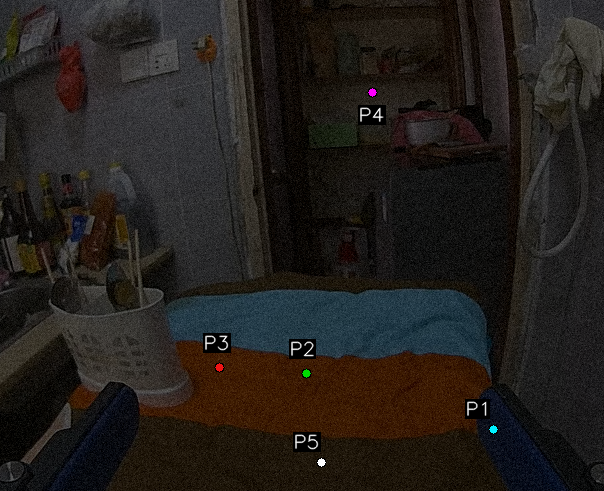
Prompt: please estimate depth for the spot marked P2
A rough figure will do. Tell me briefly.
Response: I'd estimate 478 millimeters.

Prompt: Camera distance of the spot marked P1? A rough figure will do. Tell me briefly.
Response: It's 96 millimeters away.

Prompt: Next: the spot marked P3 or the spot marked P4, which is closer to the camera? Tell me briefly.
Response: The spot marked P3 is in front.

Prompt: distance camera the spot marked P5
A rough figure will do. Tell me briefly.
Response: It's 332 millimeters away.

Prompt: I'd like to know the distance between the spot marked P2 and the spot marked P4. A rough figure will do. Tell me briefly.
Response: Just about 1955 millimeters.

